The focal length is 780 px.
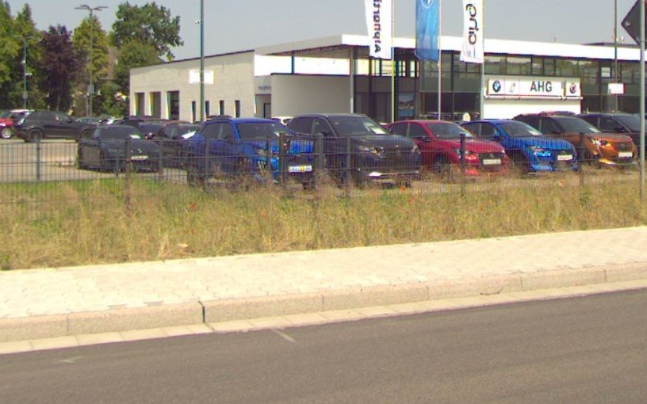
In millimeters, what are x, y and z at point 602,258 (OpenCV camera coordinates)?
(2813, 535, 8089)

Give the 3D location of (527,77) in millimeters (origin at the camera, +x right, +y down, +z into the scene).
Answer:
(14807, -8705, 56354)

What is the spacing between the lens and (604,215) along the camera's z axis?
1046 centimetres

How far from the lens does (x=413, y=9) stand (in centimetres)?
3572

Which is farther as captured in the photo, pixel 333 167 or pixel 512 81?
pixel 512 81

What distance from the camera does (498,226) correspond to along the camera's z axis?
9.69 meters

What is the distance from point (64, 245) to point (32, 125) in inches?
1478

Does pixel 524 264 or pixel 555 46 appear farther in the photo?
pixel 555 46

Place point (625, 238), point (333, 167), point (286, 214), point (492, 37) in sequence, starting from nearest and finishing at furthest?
point (625, 238) < point (286, 214) < point (333, 167) < point (492, 37)

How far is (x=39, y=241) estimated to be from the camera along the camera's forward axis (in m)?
7.91

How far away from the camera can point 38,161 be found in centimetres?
2814

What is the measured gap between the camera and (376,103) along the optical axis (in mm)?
59546

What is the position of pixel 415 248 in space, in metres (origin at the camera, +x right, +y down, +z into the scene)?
(0.97, 0.46, 8.41)

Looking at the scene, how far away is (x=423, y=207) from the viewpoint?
1014cm

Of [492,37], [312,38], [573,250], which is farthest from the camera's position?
[492,37]

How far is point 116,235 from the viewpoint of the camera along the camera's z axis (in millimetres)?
7920

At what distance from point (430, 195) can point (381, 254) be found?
2.15 m

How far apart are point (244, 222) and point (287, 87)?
47.2 meters

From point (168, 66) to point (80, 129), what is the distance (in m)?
31.5

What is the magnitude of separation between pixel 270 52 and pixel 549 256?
176ft

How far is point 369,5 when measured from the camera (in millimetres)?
34646

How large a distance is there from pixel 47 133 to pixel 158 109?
113 feet

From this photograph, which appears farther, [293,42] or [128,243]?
[293,42]
